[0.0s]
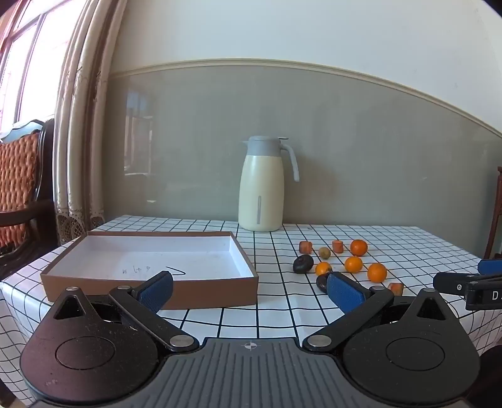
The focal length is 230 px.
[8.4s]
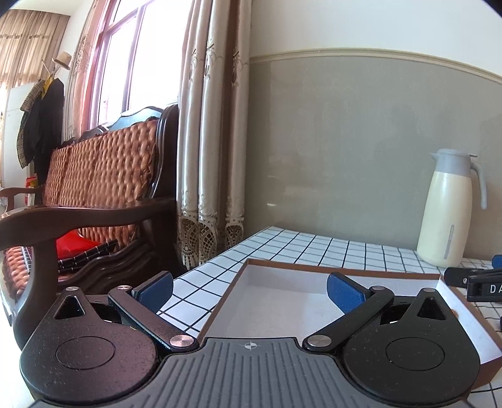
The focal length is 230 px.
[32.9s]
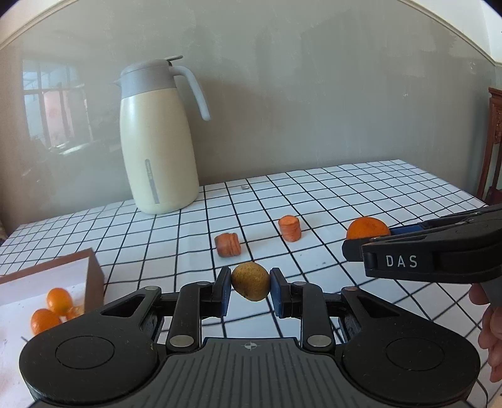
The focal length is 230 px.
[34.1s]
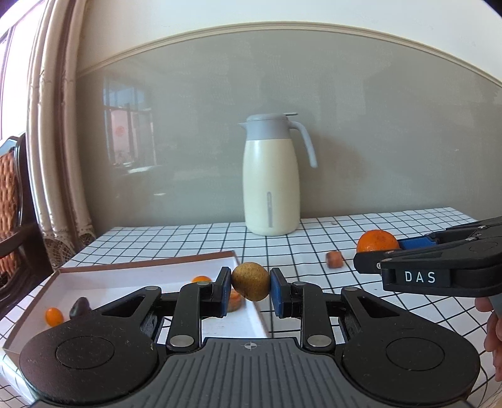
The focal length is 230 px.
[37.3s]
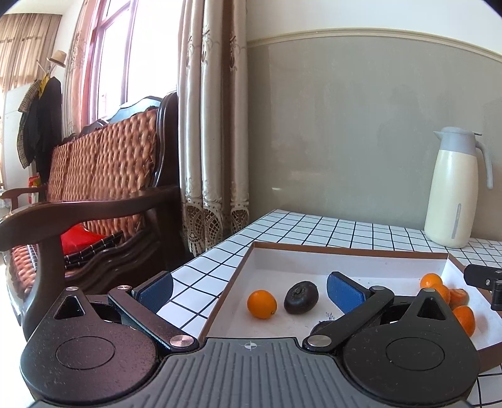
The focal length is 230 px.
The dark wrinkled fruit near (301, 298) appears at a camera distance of 24.8 cm.
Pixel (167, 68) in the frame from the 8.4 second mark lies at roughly 99.7 cm from the camera.
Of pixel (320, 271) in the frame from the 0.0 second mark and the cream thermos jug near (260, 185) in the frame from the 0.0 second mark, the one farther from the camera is the cream thermos jug near (260, 185) in the frame from the 0.0 second mark.
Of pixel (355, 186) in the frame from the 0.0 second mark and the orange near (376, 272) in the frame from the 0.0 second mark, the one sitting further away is pixel (355, 186) in the frame from the 0.0 second mark.
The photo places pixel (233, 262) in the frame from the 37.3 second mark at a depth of 38.2 cm.
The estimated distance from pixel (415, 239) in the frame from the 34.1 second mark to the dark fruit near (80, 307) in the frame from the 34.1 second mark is 41.5 cm.
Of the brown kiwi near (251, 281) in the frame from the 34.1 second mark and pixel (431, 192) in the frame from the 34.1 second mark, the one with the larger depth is pixel (431, 192) in the frame from the 34.1 second mark.
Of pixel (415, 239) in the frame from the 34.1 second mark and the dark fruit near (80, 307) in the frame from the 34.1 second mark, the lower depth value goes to pixel (415, 239) in the frame from the 34.1 second mark.
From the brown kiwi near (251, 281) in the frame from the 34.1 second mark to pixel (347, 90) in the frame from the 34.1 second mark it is 62.9 cm.
